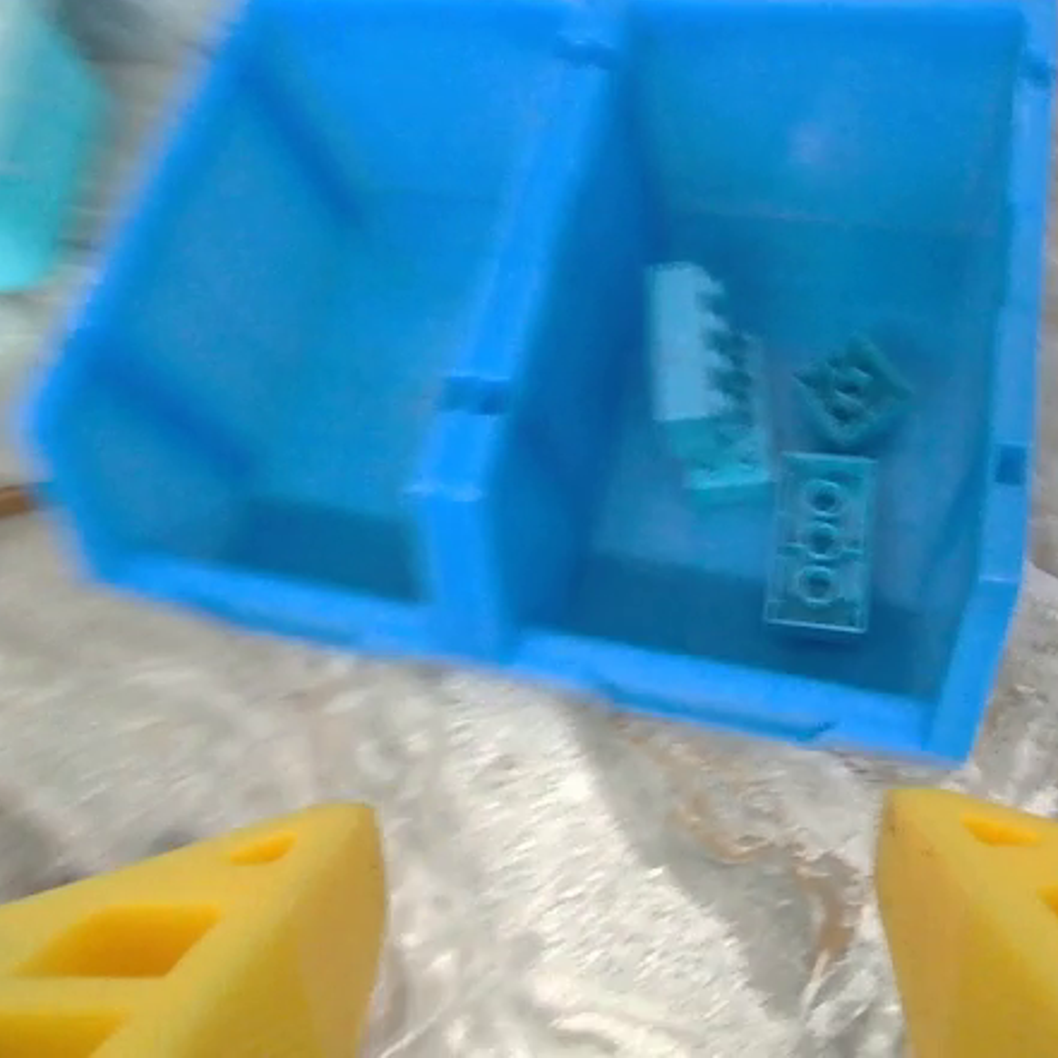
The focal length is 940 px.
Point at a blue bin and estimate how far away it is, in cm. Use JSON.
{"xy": [807, 1], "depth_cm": 31.3}
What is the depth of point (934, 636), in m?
0.28
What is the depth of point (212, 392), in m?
0.37
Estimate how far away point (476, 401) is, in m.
0.27
